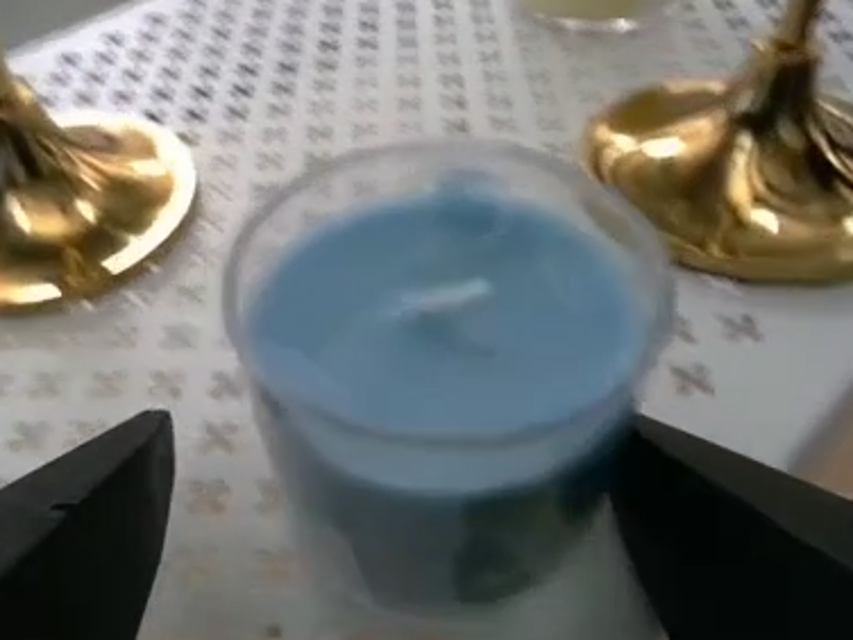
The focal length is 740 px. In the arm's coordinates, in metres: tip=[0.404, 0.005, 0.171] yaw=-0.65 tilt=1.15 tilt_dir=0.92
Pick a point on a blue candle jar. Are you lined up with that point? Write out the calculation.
Blue candle jar: pixel (448, 289)
Where the gripper would land if lowered vertically: (389, 454)
Offset right in the picture: about 0.007 m
Offset up in the picture: about 0.006 m
Picture right, in the arm's axes = (cos(yaw), sin(yaw)) = (cos(-0.65), sin(-0.65)) = (0.796, -0.605)
Picture up, in the arm's axes = (-sin(yaw), cos(yaw)) = (0.605, 0.796)
Move = offset right * picture right + offset up * picture up = 0.007 * (0.796, -0.605) + 0.006 * (0.605, 0.796) = (0.009, 0.001) m
Target = tip + move = (0.404, 0.005) + (0.009, 0.001) = (0.413, 0.006) m
Length of the move = sqrt(0.009^2 + 0.001^2) = 0.009 m
Lined up (within 0.02 m)? 0.009 < 0.02, so yes
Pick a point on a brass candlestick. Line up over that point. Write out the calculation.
Brass candlestick: pixel (781, 184)
Where the gripper would land if lowered vertically: (389, 454)
Offset right in the picture: about 0.079 m
Offset up in the picture: about 0.055 m
Picture right, in the arm's axes = (cos(yaw), sin(yaw)) = (cos(-0.65), sin(-0.65)) = (0.796, -0.605)
Picture up, in the arm's axes = (-sin(yaw), cos(yaw)) = (0.605, 0.796)
Move = offset right * picture right + offset up * picture up = 0.079 * (0.796, -0.605) + 0.055 * (0.605, 0.796) = (0.096, -0.004) m
Target = tip + move = (0.404, 0.005) + (0.096, -0.004) = (0.500, 0.001) m
Length of the move = sqrt(0.096^2 + (-0.004)^2) = 0.096 m
Lined up to begin with (within 0.02 m)? 0.096 >= 0.02, so no
